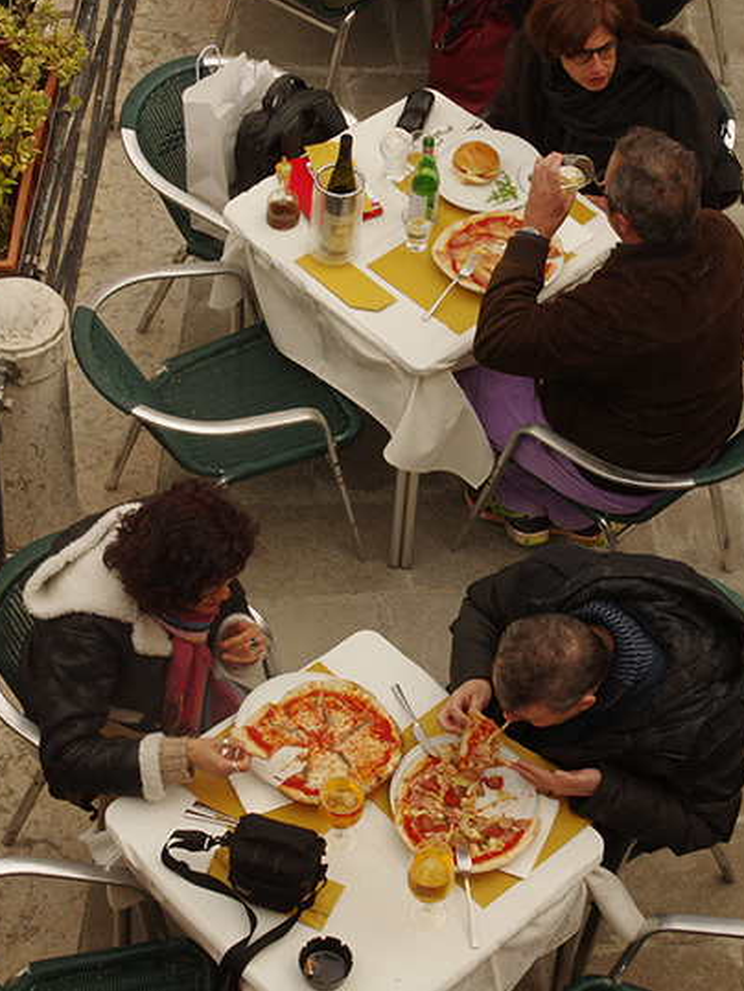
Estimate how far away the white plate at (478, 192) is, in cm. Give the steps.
Endpoints: (435, 155), (539, 155)
Physical span: about 31.9 cm
Span in the image = 539 - 435 = 104 px
Focal length: about 1560 px
Distance = focal length * physical span / span in the image = 1560 * 31.9 / 104 = 478.5 cm
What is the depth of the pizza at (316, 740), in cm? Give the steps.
Endpoints: (257, 776), (379, 704)
Physical span: about 31.6 cm
Span in the image = sqrt((379 - 257)^2 + (776 - 704)^2) = 142 px
Distance = focal length * physical span / span in the image = 1560 * 31.6 / 142 = 347.2 cm
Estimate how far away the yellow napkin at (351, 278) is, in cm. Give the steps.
Endpoints: (308, 253), (379, 310)
Physical span: about 26.1 cm
Span in the image = sqrt((379 - 308)^2 + (310 - 253)^2) = 91 px
Distance = focal length * physical span / span in the image = 1560 * 26.1 / 91 = 447.4 cm
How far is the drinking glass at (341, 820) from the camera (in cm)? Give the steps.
Endpoints: (339, 775), (345, 855)
Physical span: about 17.1 cm
Span in the image = sqrt((345 - 339)^2 + (855 - 775)^2) = 80 px
Distance = focal length * physical span / span in the image = 1560 * 17.1 / 80 = 333.5 cm
